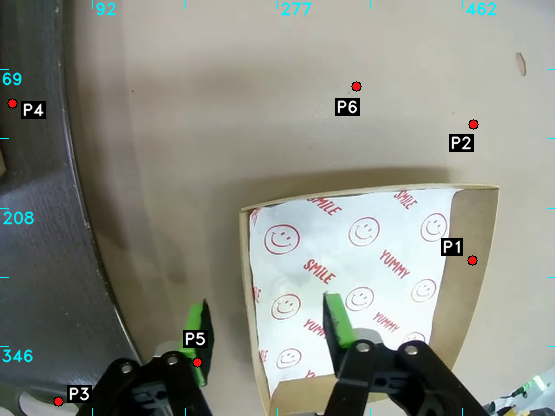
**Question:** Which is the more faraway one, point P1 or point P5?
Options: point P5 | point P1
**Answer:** point P1

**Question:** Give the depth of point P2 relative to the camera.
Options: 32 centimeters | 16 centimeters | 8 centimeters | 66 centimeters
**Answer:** 16 centimeters

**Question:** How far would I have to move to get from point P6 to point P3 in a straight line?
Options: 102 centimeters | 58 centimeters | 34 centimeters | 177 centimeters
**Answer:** 34 centimeters

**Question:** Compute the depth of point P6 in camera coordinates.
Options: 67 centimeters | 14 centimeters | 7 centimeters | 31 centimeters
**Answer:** 14 centimeters

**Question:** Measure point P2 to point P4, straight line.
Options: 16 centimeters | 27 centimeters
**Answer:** 27 centimeters

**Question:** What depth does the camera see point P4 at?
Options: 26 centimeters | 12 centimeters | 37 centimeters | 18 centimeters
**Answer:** 12 centimeters

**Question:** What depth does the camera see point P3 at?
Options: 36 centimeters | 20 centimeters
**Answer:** 20 centimeters

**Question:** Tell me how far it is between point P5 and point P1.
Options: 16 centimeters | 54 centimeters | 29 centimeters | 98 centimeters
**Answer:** 16 centimeters

